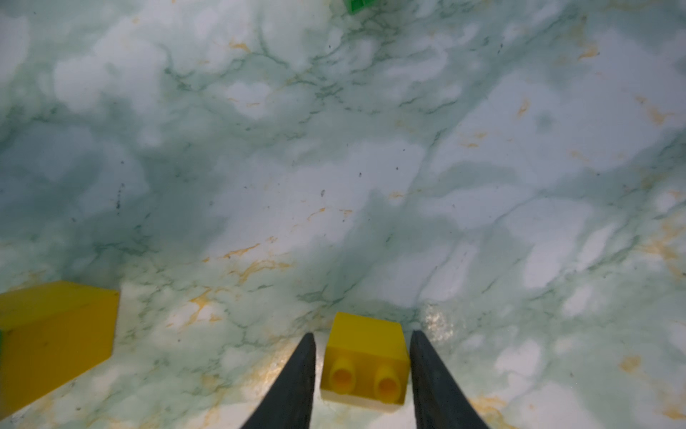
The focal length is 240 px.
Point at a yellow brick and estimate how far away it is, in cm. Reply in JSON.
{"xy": [365, 370], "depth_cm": 8.5}
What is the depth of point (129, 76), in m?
0.118
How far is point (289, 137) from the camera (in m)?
0.116
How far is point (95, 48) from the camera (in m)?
0.119
